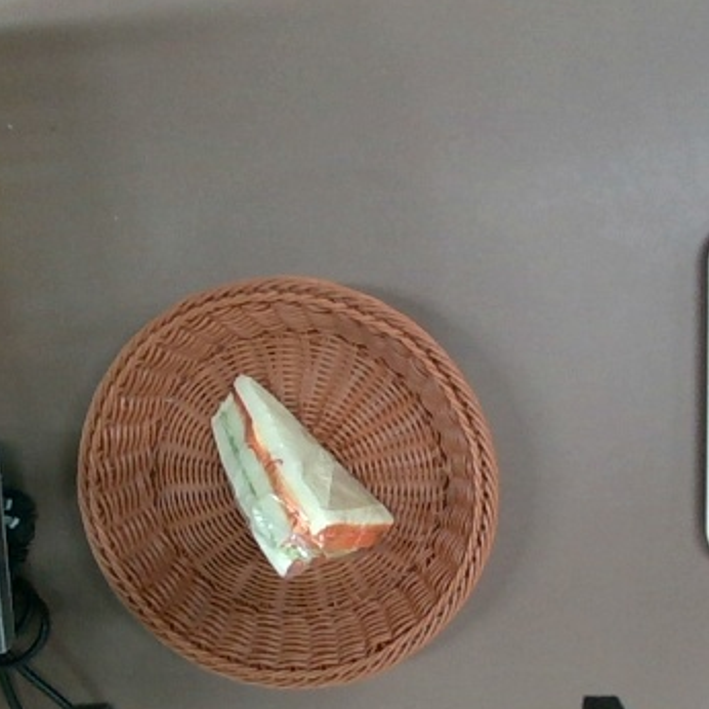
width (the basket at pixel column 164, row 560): 29 cm
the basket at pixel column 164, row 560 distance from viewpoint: 59 cm
